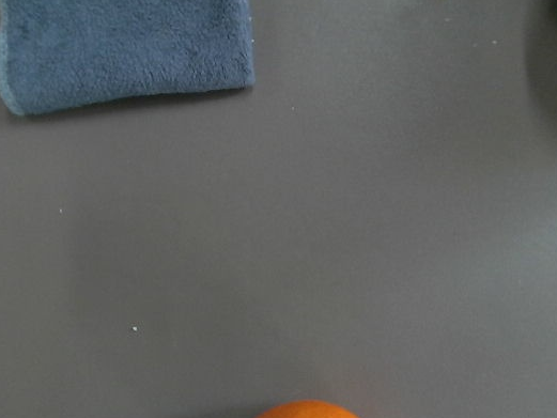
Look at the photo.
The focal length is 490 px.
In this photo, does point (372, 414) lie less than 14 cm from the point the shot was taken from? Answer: No
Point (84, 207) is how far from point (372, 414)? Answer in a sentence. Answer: From point (372, 414) to point (84, 207) it is 16.8 cm.
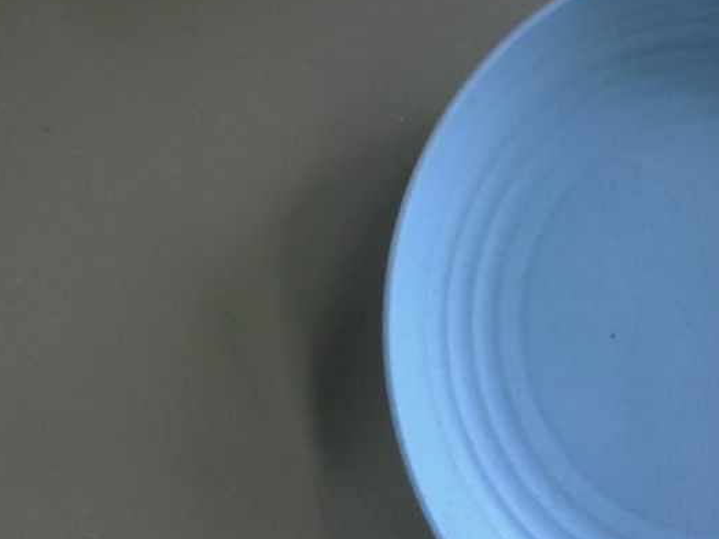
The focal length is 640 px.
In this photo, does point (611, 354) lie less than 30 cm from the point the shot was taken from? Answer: Yes
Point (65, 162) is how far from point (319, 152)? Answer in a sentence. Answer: From point (319, 152) to point (65, 162) it is 7.8 cm.
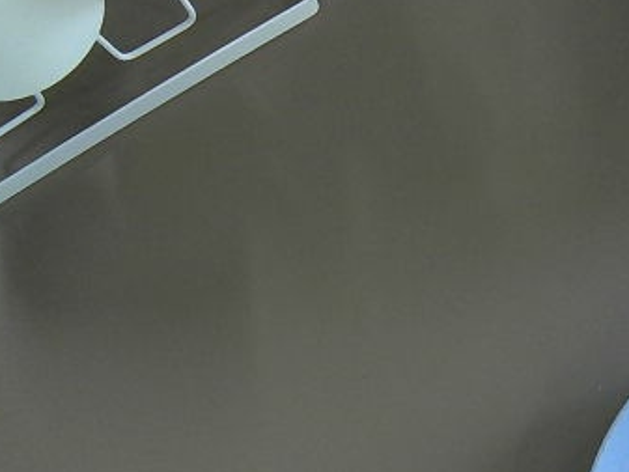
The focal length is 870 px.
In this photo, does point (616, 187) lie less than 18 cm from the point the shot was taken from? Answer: No
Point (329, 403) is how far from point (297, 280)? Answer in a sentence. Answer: From point (297, 280) to point (329, 403) it is 6.2 cm.
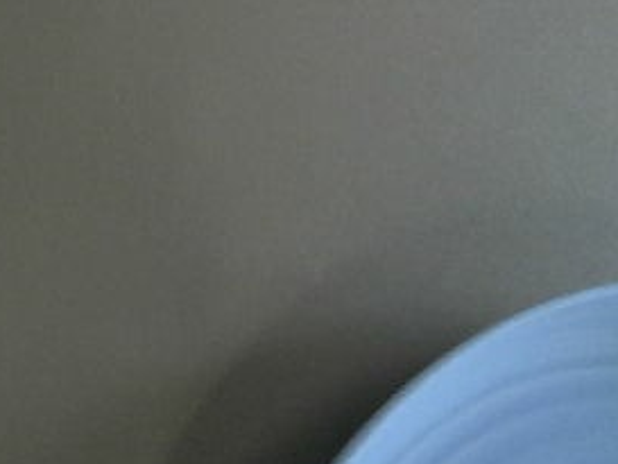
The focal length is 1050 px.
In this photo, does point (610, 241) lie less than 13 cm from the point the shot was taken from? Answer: No
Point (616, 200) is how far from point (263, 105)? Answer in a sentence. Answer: From point (263, 105) to point (616, 200) it is 10.0 cm.
